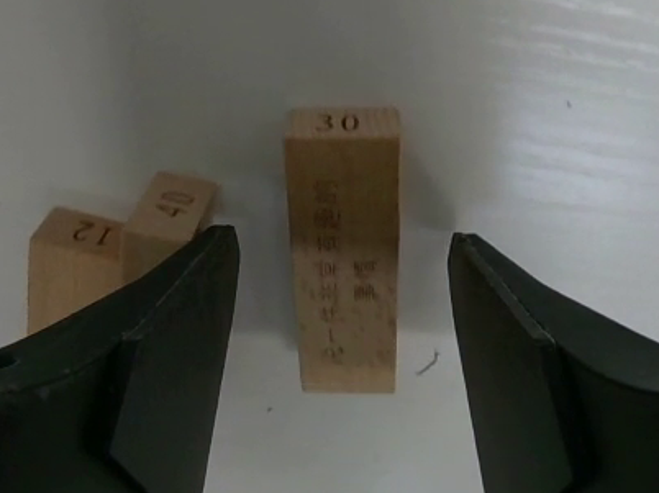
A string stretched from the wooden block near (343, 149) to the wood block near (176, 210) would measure 4.1 centimeters.
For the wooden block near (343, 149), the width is 2.3 centimeters.
